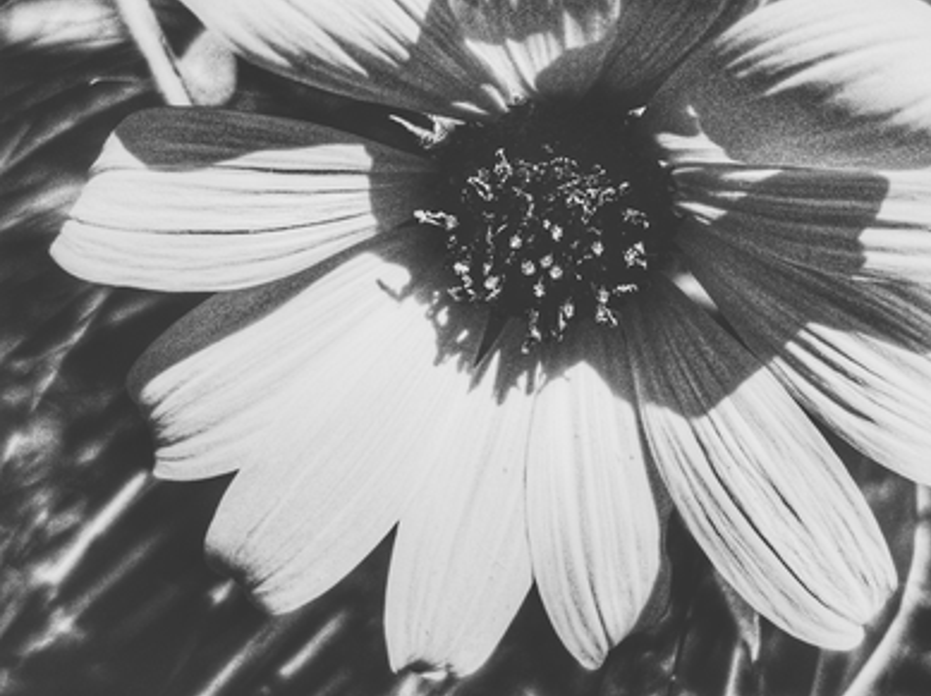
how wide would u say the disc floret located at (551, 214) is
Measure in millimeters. Somewhere near 19 millimeters.
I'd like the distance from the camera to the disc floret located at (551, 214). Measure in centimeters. Looks like 13.1 centimeters.
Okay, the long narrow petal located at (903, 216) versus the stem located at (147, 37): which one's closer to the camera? the long narrow petal
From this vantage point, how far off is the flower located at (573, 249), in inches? 5.2 inches from the camera.
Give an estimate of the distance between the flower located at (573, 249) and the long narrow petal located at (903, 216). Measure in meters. Approximately 0.026 meters.
